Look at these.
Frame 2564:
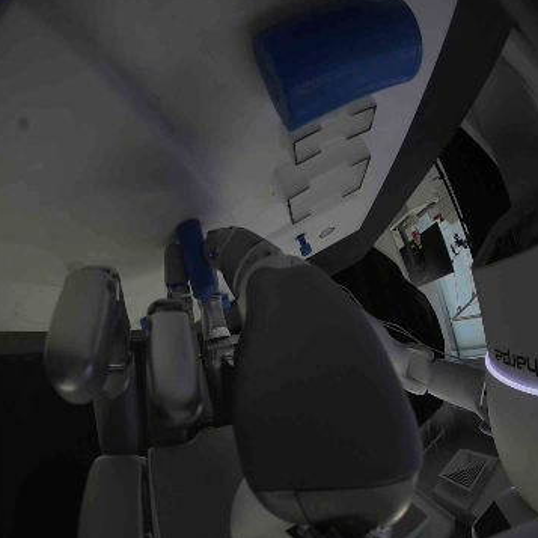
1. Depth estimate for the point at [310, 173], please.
Somewhere near 13.1 cm.
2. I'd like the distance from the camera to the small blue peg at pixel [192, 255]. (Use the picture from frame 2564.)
Somewhere near 11.3 cm.
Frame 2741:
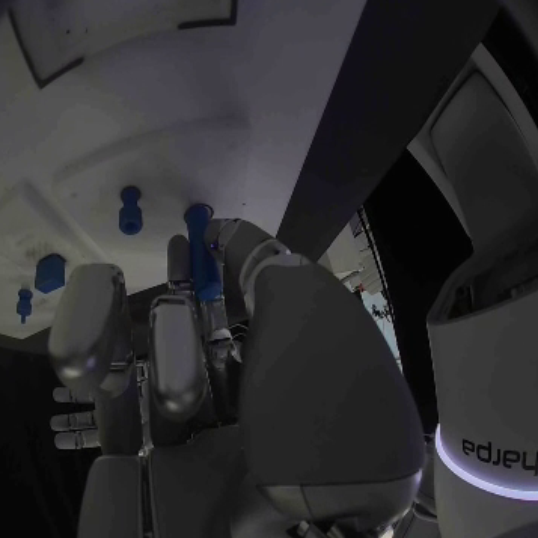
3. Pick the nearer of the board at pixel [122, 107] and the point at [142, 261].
The board at pixel [122, 107] is nearer the lens.
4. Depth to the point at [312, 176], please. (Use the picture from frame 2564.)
I'd estimate 13.3 cm.
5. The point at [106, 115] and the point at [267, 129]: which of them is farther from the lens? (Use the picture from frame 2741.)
Probably the point at [267, 129].
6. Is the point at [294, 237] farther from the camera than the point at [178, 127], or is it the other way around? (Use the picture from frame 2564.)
That would be the point at [294, 237].
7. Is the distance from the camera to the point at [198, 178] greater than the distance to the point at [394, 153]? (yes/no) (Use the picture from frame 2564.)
no
